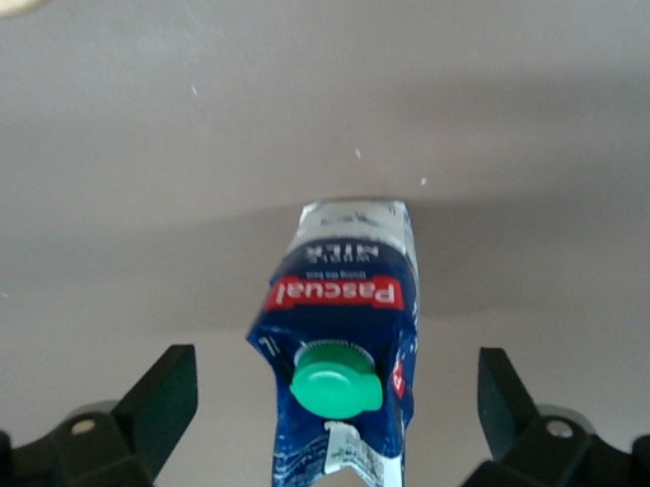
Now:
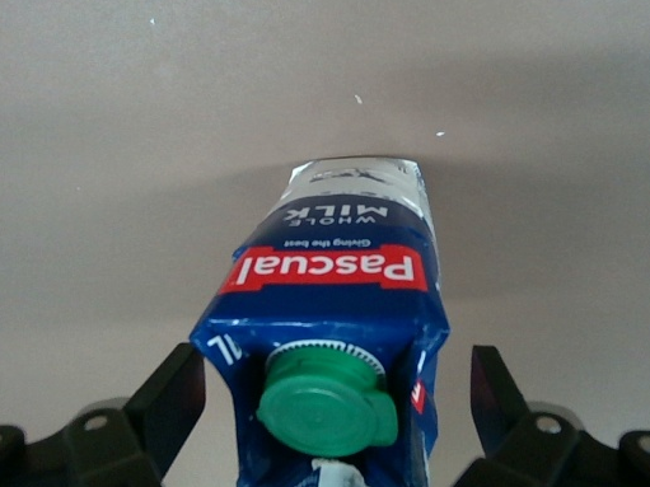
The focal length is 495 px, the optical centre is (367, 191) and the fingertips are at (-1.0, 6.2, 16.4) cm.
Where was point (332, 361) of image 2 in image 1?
[340, 354]
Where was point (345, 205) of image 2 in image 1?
[348, 245]
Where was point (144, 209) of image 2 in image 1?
[180, 239]
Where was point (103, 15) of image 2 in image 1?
[155, 85]
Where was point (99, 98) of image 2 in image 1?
[149, 148]
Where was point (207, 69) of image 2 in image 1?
[236, 126]
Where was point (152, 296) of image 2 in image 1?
[183, 310]
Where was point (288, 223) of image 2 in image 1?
[308, 260]
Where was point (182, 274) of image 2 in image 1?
[209, 291]
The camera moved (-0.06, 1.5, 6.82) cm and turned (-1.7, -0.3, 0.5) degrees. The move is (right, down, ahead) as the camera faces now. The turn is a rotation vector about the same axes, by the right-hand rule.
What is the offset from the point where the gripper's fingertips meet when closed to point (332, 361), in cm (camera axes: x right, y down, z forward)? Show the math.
In image 1: (340, 354)
Lens distortion: small
With the camera's turn undone = (340, 354) rotated by (1.7, 0.3, -0.5) degrees = (344, 338)
Shift in y = 338 - 361 = -23 px
Pixels from centre = 338 - 191 = 147 px
Depth = (focal length · move down - pixels from centre · move ahead) / shift = (495 · 1.5 - 147 · 6.82) / (-23) = (742.5 - 1002.54) / (-23) = -260.04 / (-23) = 11.3 cm
Right of the camera = (x - centre x) · depth / focal length = (332 - 367) · 11.3 / 495 = -0.8 cm
Down from the camera = (y - centre y) · depth / focal length = (361 - 191) · 11.3 / 495 = 3.9 cm
From the fingertips = (right, down, depth) - fingertips = (-0.8, 3.9, 11.3) - (-1.0, 6.2, 16.4) = (0.2, -2.3, -5.1) cm
Would closing now pinch that exact spot? no
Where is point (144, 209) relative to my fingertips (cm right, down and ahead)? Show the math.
In image 1: (180, 239)
Lens distortion: small
With the camera's turn undone = (180, 239) rotated by (1.7, 0.3, -0.5) degrees = (184, 226)
Shift in x = 184 - 144 = 40 px
Pixels from centre = 184 - 367 = -183 px
Depth = (focal length · move right - pixels from centre · move ahead) / shift = (495 · (-0.06) - (-183) · 6.82) / 40 = (-29.7 - (-1248.06)) / 40 = 1218.36 / 40 = 30.5 cm
Right of the camera ≈ -13.9 cm
Down from the camera ≈ 1.1 cm
From the fingertips = (right, down, depth) - fingertips = (-13.9, 1.1, 30.5) - (-1.0, 6.2, 16.4) = (-12.9, -5.1, 14.1) cm
Would closing now pinch that exact spot? no
